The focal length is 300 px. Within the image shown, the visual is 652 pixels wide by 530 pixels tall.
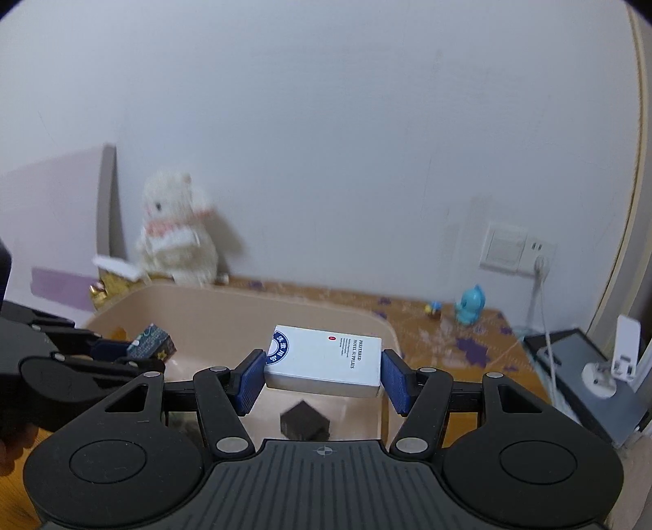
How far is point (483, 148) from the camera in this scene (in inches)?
17.46

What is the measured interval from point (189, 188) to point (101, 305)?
24.9 cm

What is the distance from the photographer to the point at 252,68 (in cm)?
42.2

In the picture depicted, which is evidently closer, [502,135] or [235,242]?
[502,135]

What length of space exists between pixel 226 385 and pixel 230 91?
0.533m

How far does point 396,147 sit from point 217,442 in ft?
1.675

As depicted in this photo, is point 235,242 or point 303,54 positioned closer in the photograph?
point 303,54

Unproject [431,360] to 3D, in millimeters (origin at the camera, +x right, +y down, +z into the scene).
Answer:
(157, 108, 423)

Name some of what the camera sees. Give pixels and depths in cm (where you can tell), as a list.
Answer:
- wooden table (481, 367)
- white box (326, 361): 13.6 cm

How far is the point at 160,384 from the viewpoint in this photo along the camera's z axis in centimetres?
8.0

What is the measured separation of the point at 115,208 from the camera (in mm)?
571

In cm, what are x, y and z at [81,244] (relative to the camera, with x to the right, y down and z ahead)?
(-55.1, -9.7, 52.0)

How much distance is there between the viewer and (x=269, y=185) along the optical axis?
523mm

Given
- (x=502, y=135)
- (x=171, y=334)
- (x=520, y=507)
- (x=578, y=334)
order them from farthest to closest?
(x=578, y=334) > (x=502, y=135) > (x=171, y=334) > (x=520, y=507)

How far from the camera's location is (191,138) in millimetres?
491

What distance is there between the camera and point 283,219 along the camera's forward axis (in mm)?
551

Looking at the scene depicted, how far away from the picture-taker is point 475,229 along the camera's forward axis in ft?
1.680

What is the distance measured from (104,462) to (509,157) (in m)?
0.612
